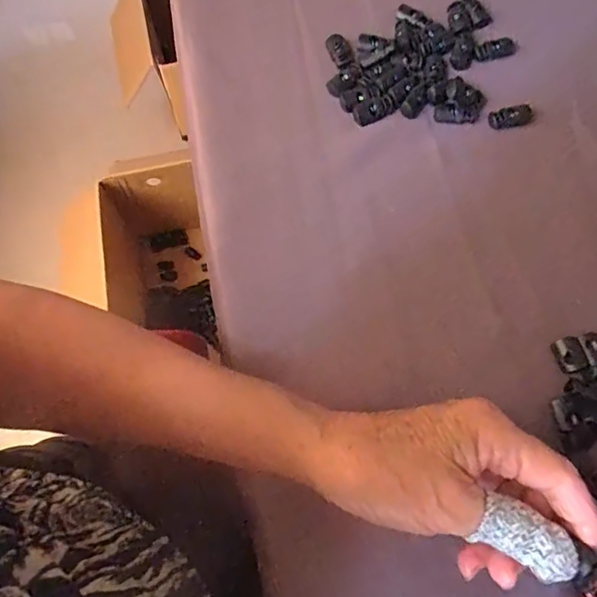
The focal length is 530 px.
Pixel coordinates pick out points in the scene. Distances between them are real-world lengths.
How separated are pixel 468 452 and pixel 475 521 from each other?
29mm

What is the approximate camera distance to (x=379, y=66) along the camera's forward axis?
0.39m

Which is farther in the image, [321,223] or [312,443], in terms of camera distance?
[321,223]

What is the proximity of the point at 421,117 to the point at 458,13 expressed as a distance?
0.10m

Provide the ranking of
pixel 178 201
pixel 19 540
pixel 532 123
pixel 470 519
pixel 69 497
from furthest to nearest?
pixel 178 201
pixel 532 123
pixel 69 497
pixel 19 540
pixel 470 519

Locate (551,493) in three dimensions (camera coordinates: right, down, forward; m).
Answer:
(0.114, 0.087, 0.240)

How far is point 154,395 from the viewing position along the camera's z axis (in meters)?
0.27

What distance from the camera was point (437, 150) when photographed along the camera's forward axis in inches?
14.88

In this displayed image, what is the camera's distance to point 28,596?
0.824 feet

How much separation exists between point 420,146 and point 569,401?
0.638 ft

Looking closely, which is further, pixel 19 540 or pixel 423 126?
pixel 423 126

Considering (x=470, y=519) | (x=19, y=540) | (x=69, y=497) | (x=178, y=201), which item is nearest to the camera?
(x=470, y=519)

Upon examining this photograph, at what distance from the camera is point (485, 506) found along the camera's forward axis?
230 mm

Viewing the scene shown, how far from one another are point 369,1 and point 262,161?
23.5 cm

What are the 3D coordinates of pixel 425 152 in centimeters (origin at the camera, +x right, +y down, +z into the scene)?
(8.9, -10.2, 37.6)

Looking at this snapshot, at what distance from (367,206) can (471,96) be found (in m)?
0.12

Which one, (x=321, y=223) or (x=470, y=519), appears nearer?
(x=470, y=519)

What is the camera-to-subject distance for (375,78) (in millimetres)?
388

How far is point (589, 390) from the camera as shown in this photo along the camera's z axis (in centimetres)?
30.4

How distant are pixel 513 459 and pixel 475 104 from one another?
0.26 metres

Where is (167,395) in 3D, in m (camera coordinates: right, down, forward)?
(-0.066, 0.049, 0.268)

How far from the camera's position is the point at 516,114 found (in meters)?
0.38

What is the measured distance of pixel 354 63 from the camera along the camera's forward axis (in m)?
0.40
